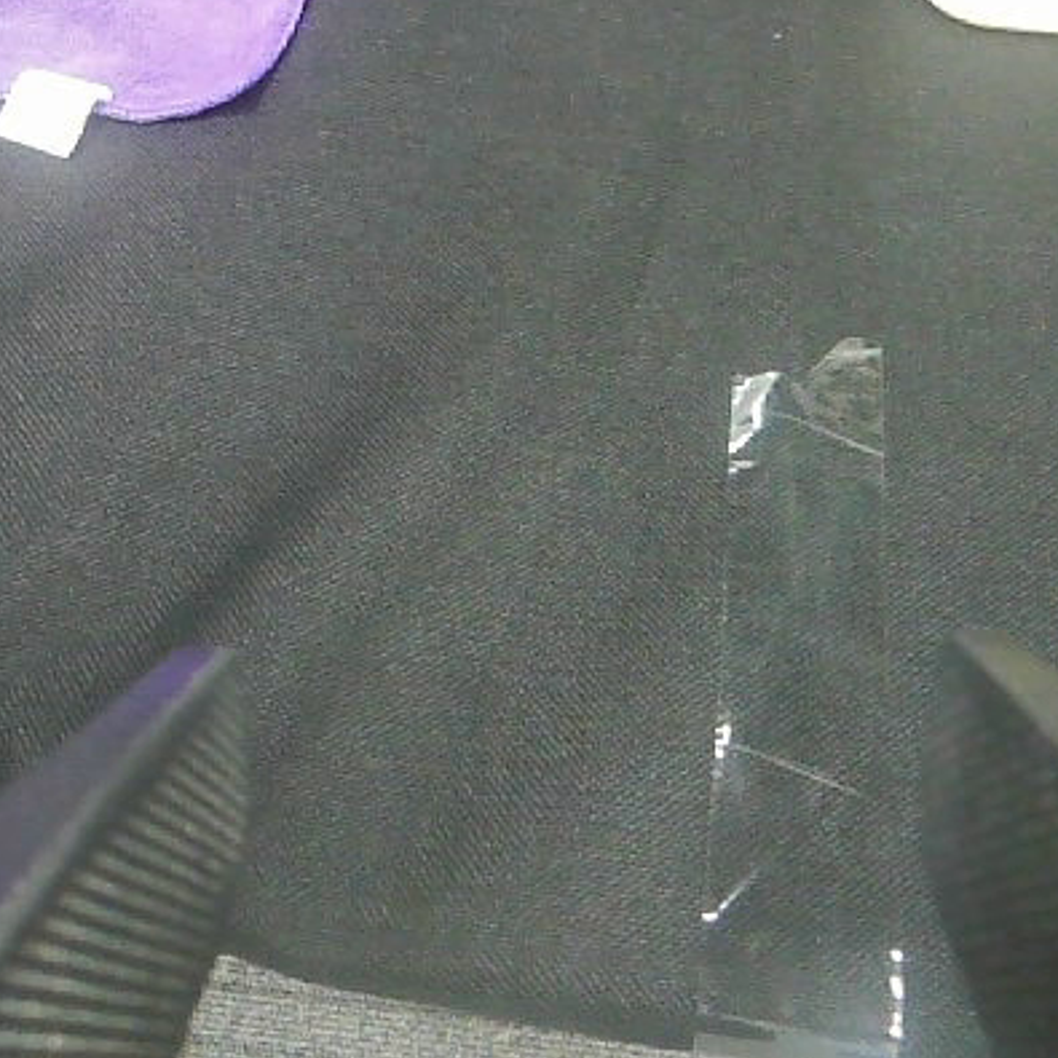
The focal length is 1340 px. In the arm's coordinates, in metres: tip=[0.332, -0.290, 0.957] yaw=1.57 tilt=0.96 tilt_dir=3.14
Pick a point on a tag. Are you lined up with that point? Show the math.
Tag: pixel (52, 113)
Spot straight below the gripper: below the image
Error right in the image ≈ -0.167 m
Error up in the image ≈ 0.290 m
Image right, in the arm's axes = (cos(yaw), sin(yaw)) = (cos(1.57), sin(1.57)) = (0.001, 1.000)
Image up, in the arm's axes = (-sin(yaw), cos(yaw)) = (-1.000, 0.001)
Move = error right · image right + error up · image up = -0.167 · (0.001, 1.000) + 0.290 · (-1.000, 0.001) = (-0.290, -0.167) m
Target = tip + move = (0.332, -0.290) + (-0.290, -0.167) = (0.042, -0.457) m
Length of the move = √((-0.290)² + (-0.167)²) = 0.335 m
Lined up (within 0.02 m)? 0.335 ≥ 0.02, so no
